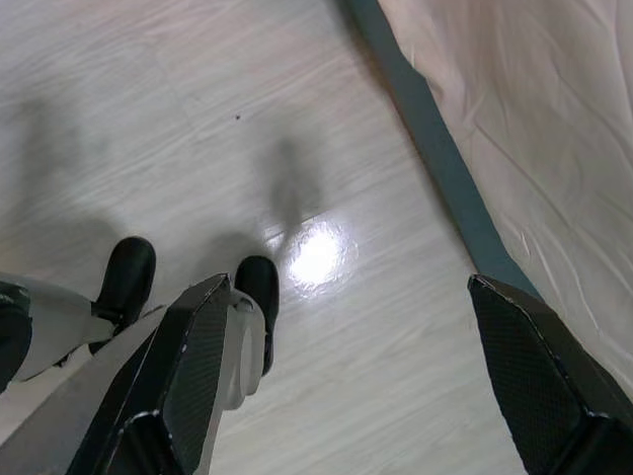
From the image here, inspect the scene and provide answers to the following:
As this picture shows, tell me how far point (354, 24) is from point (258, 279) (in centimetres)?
40.9

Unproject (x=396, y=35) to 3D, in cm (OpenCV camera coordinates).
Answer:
(7.5, -18.8, 37.8)

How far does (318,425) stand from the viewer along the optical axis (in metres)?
0.671

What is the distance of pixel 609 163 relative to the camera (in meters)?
0.248

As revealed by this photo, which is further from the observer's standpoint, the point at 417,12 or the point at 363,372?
the point at 363,372

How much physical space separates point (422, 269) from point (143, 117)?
1.613ft

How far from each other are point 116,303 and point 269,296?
0.714 feet

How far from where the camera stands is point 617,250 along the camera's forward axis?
0.894ft

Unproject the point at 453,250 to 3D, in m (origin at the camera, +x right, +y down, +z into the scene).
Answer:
(0.219, 0.021, 0.653)

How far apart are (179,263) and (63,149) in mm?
241

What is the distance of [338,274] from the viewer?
2.136 ft

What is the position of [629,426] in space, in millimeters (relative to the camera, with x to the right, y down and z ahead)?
(48, 29, 63)

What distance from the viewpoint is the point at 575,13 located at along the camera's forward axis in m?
0.227

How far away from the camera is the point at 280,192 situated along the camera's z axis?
634mm

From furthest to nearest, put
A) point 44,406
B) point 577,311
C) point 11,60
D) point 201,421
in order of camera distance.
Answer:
1. point 11,60
2. point 577,311
3. point 44,406
4. point 201,421

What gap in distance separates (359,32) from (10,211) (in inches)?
23.15

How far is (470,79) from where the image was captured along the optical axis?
1.086ft

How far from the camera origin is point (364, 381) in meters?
0.666

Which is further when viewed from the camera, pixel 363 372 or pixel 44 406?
pixel 363 372

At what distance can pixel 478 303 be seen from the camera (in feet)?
0.353

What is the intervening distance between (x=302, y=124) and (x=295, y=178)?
0.274 ft

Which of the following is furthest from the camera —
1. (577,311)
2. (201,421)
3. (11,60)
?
(11,60)

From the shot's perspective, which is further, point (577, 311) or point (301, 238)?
point (301, 238)
